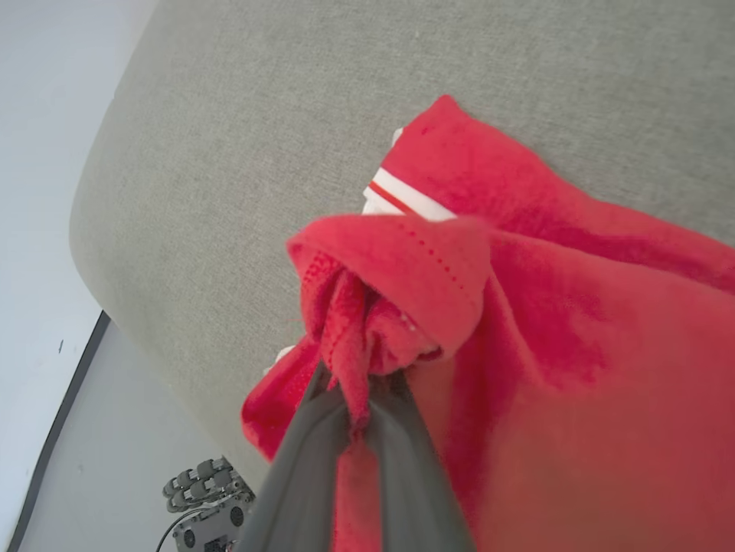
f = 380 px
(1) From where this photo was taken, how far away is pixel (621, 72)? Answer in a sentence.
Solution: From where the picture was taken, pixel (621, 72) is about 16.4 centimeters away.
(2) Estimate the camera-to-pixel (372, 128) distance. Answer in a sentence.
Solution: From the lens, pixel (372, 128) is about 21.8 centimeters away.
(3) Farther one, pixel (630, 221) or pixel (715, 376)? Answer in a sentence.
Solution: Between pixel (630, 221) and pixel (715, 376), the greater distance from the camera belongs to pixel (630, 221).
